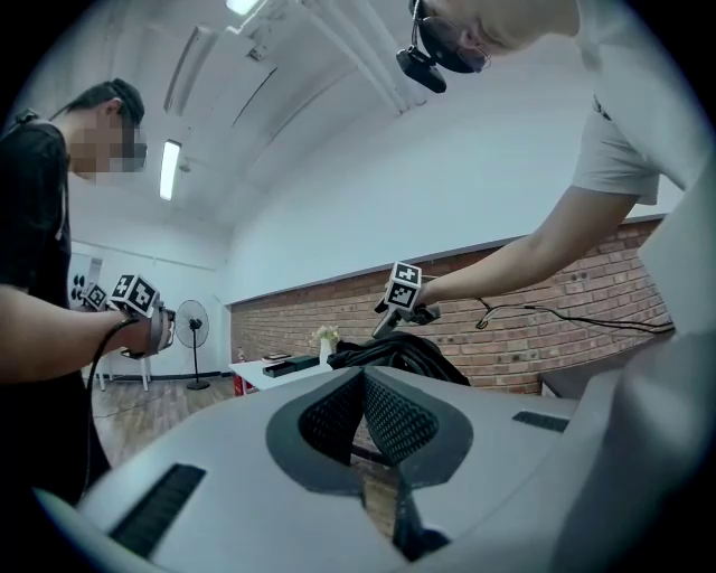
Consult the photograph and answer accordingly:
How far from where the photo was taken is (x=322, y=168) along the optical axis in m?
1.557

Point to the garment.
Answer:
(397, 351)

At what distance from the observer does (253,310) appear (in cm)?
228.4

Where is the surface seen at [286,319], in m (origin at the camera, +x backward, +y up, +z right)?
(-1.725, -0.363, -0.787)

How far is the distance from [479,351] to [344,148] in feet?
6.625

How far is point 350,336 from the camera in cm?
122.0

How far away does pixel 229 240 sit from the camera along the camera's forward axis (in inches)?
123.58

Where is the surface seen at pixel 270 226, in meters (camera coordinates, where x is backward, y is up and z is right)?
(-2.008, 0.783, -1.179)

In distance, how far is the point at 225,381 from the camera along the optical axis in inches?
96.05

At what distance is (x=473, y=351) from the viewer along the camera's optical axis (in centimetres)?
75.9

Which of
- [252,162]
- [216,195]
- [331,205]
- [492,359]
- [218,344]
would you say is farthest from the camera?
[218,344]

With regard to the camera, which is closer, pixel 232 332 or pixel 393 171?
pixel 393 171

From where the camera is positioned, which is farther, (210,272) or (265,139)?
(210,272)

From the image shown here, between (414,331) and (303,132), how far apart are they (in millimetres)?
2318

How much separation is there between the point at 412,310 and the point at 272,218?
228.5cm

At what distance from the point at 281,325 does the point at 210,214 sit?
115.10 inches

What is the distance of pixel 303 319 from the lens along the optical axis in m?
1.553

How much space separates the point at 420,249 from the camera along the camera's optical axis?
0.913 metres
